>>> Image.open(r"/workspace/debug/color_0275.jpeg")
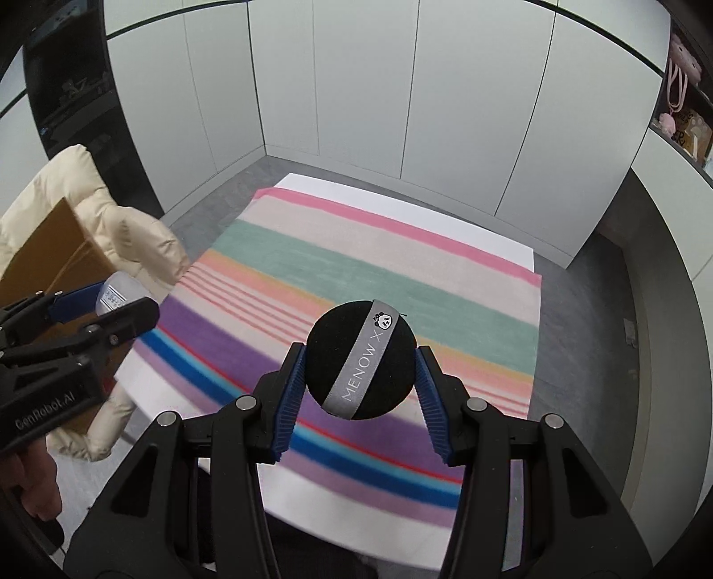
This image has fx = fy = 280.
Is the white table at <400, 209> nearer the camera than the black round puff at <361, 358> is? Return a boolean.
false

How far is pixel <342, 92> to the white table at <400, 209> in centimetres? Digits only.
87.2

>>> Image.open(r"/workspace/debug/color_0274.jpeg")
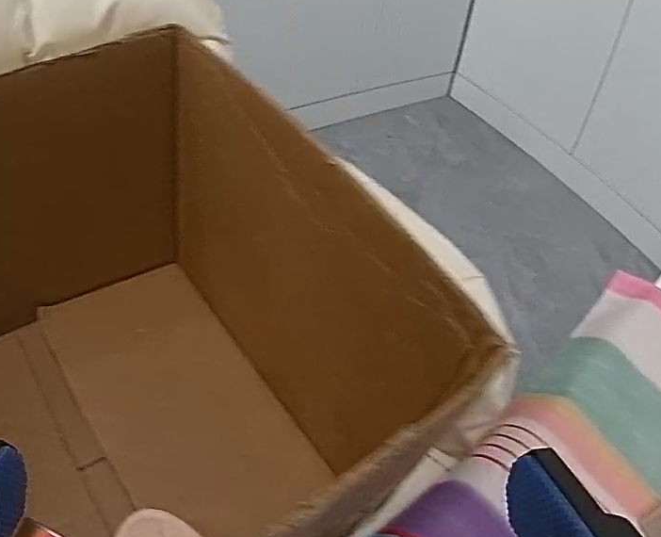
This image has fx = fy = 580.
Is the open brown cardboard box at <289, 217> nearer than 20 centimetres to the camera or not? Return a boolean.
false

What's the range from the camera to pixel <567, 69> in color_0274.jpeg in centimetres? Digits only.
125.3

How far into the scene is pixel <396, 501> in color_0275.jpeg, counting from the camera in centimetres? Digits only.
22.1

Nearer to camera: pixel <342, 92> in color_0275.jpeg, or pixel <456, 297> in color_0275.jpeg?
pixel <456, 297> in color_0275.jpeg

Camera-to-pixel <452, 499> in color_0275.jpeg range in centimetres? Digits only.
21.8

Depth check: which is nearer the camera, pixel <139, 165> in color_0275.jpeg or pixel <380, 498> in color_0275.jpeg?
pixel <380, 498> in color_0275.jpeg

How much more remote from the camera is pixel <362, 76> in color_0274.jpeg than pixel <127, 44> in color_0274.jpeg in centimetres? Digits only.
105.4

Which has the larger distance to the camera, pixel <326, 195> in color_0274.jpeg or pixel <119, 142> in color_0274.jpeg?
pixel <119, 142> in color_0274.jpeg

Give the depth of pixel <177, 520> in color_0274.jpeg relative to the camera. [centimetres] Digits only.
31.1

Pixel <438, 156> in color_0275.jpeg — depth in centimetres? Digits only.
102.4

